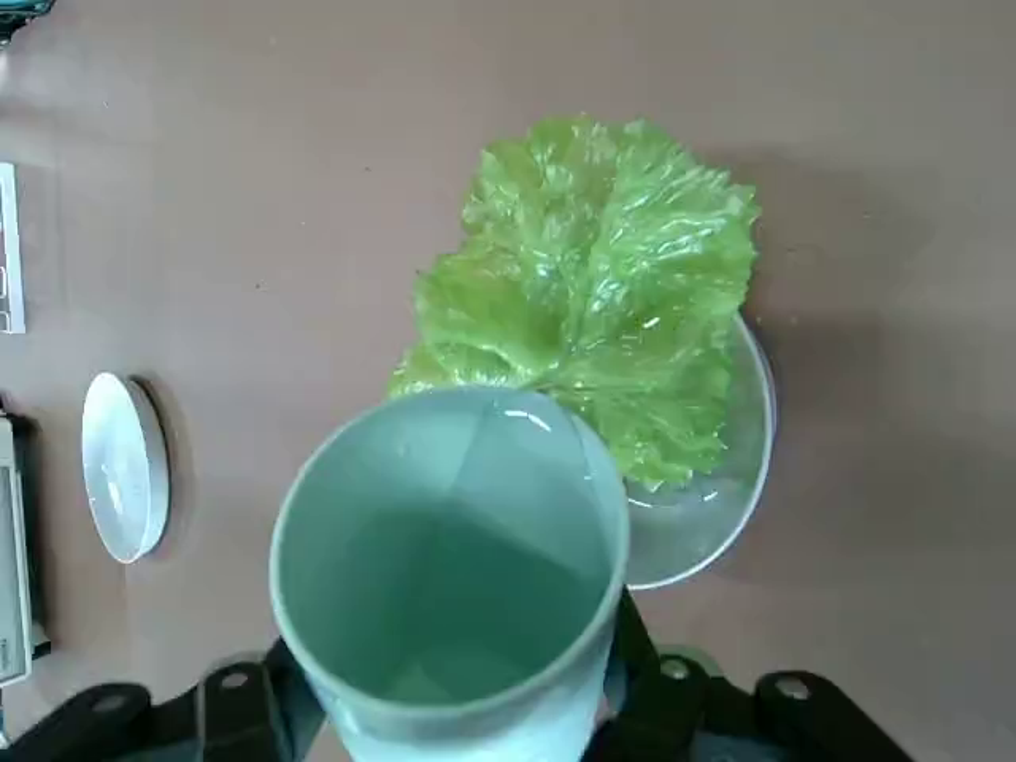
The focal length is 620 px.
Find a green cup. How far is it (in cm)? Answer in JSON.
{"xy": [451, 572], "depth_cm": 16.8}
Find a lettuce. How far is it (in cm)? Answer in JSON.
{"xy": [597, 327], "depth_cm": 19.9}
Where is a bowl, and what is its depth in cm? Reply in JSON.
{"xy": [715, 508], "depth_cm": 19.1}
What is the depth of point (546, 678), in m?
0.10
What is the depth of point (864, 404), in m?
0.20
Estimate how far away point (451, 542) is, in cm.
16.3
